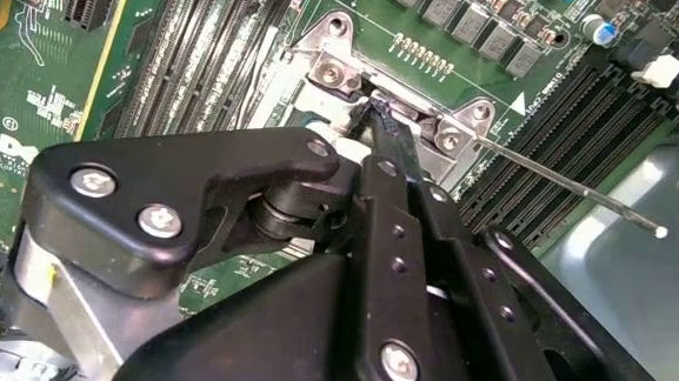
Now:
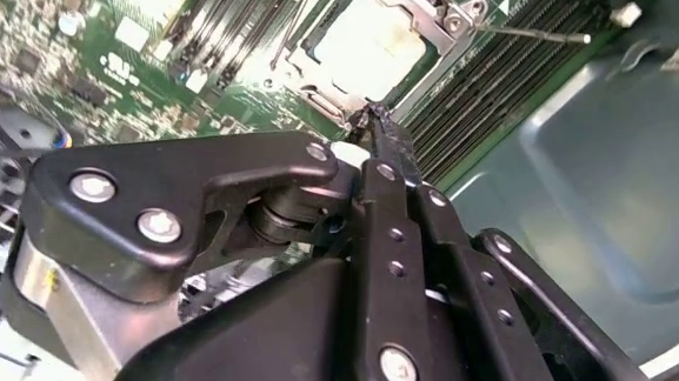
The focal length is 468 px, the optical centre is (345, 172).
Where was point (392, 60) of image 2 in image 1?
hidden
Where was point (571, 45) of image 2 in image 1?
[624, 138]
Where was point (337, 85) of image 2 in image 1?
hidden
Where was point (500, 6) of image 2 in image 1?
[513, 105]
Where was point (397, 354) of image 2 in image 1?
on the gripper
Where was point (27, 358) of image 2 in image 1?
out of view
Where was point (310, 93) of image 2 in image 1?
hidden
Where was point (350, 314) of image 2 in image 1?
on the gripper
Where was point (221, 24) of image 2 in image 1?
hidden
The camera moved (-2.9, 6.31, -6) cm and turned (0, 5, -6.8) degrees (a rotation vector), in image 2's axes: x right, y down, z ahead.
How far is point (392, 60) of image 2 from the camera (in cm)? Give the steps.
Same point in image 1: hidden, so can't triangulate
Estimated depth: about 22.8 cm
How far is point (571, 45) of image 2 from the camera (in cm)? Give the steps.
Same point in image 1: (624, 138)
Lens distortion: small
With the camera's turn undone = (624, 138) rotated by (0, -5, 6.8) degrees = (573, 169)
Parallax in y = 169 - 45 = 124 px
Pixels from centre = 169 - 172 = -3 px
Depth = (focal length * move down - pixels from centre * move ahead) / parallax = (468 * 6.31 - (-3) * (-6)) / 124 = (2953.08 - 18) / 124 = 2935.08 / 124 = 23.7 cm
